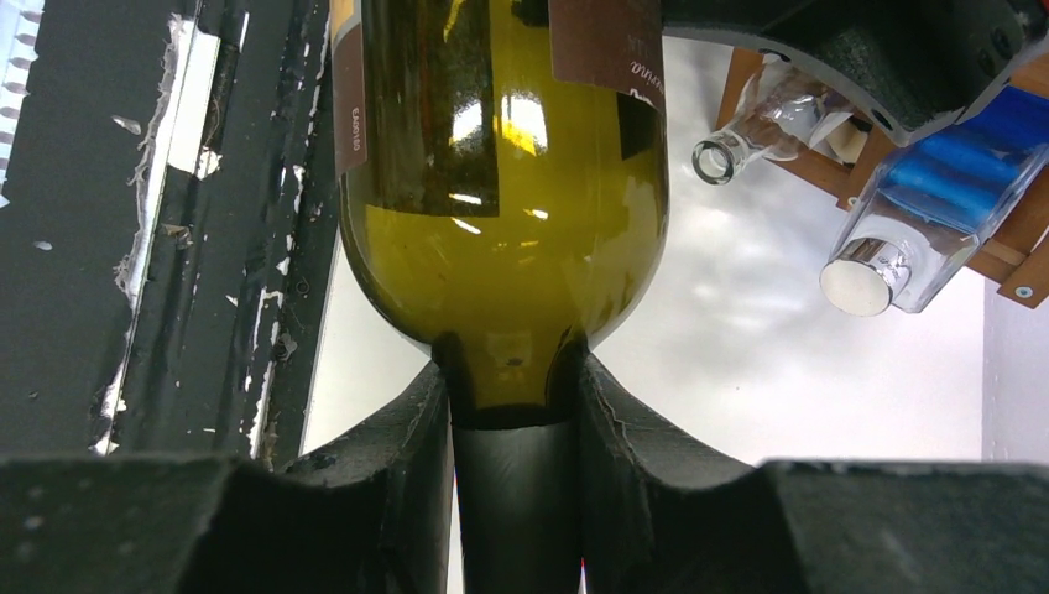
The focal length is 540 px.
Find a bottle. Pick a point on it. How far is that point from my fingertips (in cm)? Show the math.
Where the fingertips would meet: at (516, 359), depth ~ 15.0 cm
Bottle: at (500, 130), depth ~ 9.8 cm
Forward = object depth - fingertip depth = 9.8 - 15.0 = -5.2 cm
Right of the fingertips ~ -0.2 cm
Down from the fingertips ~ -4.7 cm
Straight-line distance = sqrt(forward**2 + right**2 + down**2) = sqrt((-5.2)**2 + (-0.2)**2 + (-4.7)**2) = 7.0 cm
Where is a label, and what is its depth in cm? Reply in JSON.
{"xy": [606, 31], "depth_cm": 10.3}
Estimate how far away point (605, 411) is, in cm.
9.8
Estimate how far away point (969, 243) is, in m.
0.253
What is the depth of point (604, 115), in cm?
10.2
